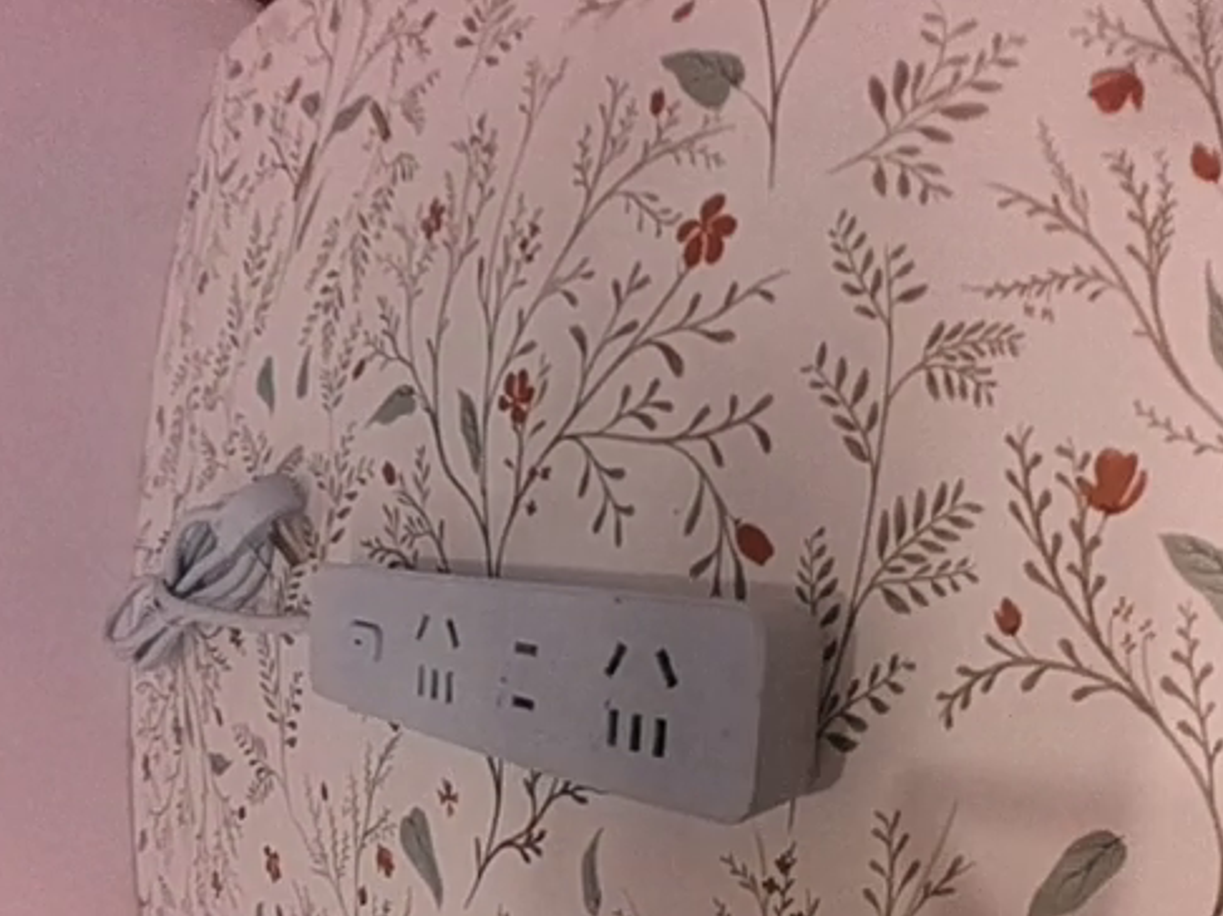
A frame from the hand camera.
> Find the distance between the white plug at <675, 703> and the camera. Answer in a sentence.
The photo places the white plug at <675, 703> at a depth of 169 mm.
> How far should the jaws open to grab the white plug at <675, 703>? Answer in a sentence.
The white plug at <675, 703> is roughly 42 mm across.
